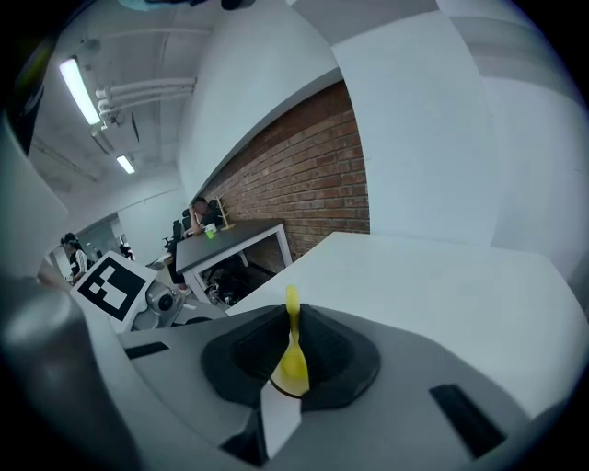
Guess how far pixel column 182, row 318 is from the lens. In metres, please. 0.116
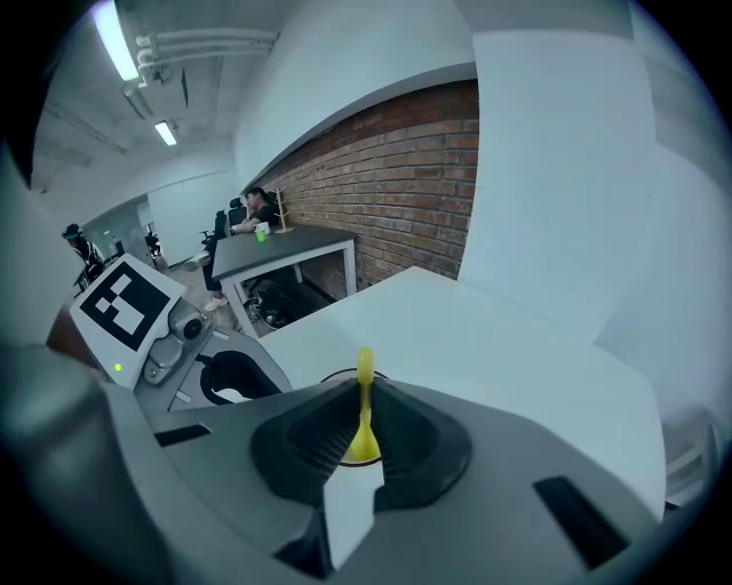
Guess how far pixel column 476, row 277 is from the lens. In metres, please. 0.422
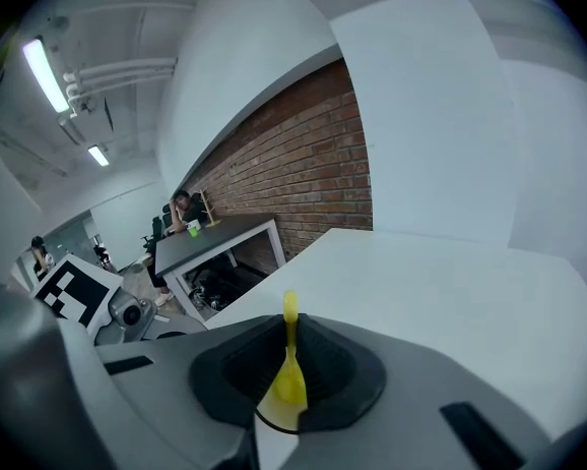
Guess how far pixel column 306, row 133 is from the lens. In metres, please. 0.648
